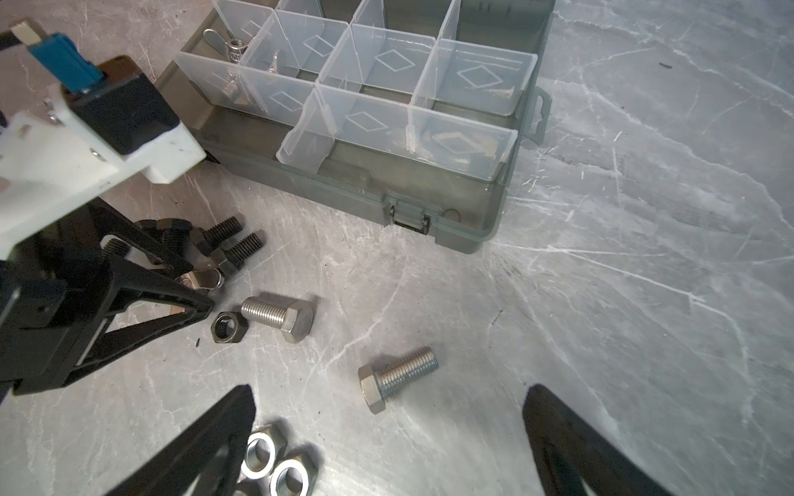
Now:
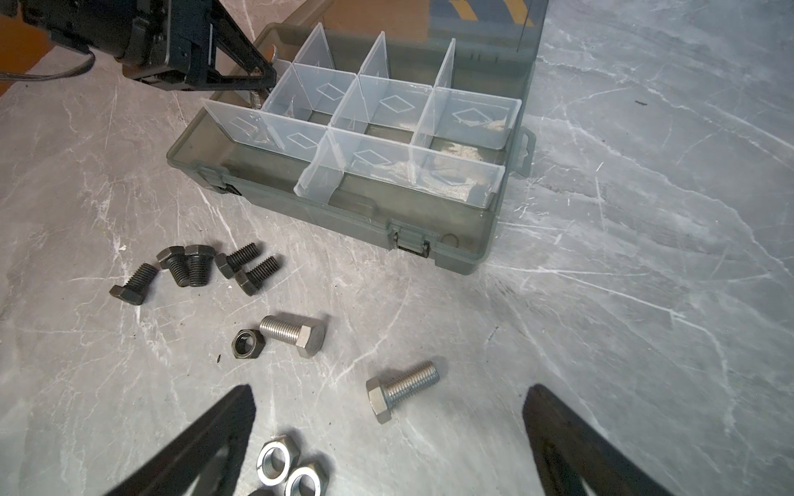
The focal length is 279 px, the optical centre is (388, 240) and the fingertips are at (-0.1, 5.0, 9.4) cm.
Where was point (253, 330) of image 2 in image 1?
[234, 312]
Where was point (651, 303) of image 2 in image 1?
[669, 286]
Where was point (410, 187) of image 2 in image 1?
[409, 157]
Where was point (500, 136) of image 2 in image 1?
[509, 100]
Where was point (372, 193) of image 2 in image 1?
[366, 162]
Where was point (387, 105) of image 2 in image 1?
[383, 62]
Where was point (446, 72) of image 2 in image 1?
[451, 22]
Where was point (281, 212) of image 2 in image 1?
[265, 183]
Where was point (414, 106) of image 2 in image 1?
[414, 63]
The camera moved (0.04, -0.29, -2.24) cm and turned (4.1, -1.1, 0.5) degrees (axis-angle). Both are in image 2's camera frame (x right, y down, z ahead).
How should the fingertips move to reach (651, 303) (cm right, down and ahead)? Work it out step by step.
Same point in image 1: (669, 286)
Lens distortion: small
Without the rotation = (669, 286) rotated by (-4.1, 1.1, -0.5) degrees = (685, 305)
Shift in x = 685 - 651 = 34 px
Pixels from centre = 685 - 388 = 297 px
Depth = (focal length * move right - pixels from centre * move ahead) / shift = (279 * 0.04 - 297 * (-2.24)) / 34 = (11.16 - (-665.28)) / 34 = 676.44 / 34 = 19.9 cm
Right of the camera ≈ 18.9 cm
Down from the camera ≈ 4.3 cm
Offset = (right, down, depth) - fingertips = (18.9, 4.3, 19.9) - (-0.1, 5.0, 9.4) = (19.0, -0.7, 10.5) cm
Is that point where the fingertips would close? no
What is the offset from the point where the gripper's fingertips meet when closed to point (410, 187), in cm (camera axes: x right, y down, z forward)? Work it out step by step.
Same point in image 1: (409, 157)
Lens distortion: small
Without the rotation = (409, 157) rotated by (-4.1, 1.1, -0.5) degrees = (413, 178)
Shift in y = 178 - 187 = -9 px, too small to triangulate
Depth by eye ≈ 26.4 cm
Right of the camera ≈ 2.1 cm
Down from the camera ≈ -4.6 cm
Offset = (right, down, depth) - fingertips = (2.1, -4.6, 26.4) - (-0.1, 5.0, 9.4) = (2.2, -9.6, 17.0) cm
Is that point where the fingertips would close? no
